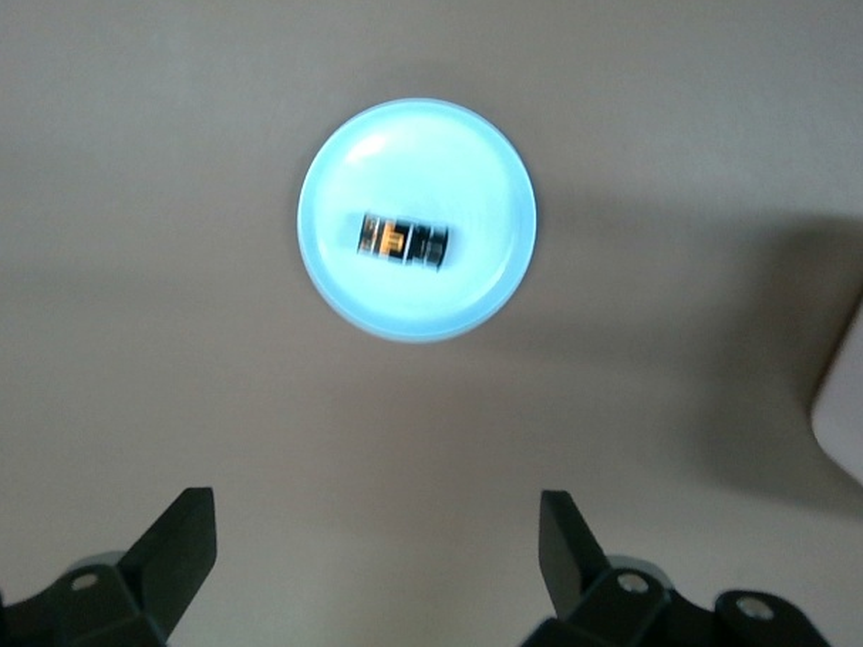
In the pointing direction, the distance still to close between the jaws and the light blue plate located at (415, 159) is 27.8 centimetres.
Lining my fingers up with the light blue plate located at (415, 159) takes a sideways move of 1.2 centimetres right.
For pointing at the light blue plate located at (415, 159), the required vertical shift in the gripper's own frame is up.
